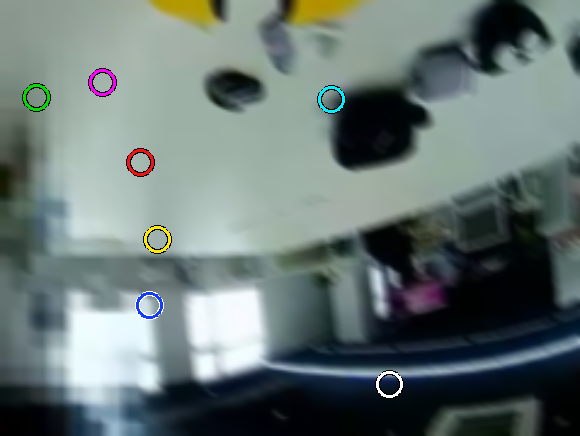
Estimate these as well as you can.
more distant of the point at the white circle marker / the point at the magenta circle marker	The point at the white circle marker
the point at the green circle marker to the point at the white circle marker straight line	4423 mm
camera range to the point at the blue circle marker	4150 mm
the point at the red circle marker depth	317 mm
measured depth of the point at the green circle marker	170 mm
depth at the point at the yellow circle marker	756 mm
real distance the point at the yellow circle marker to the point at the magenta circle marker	629 mm
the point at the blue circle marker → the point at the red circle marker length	4465 mm
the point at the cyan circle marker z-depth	267 mm
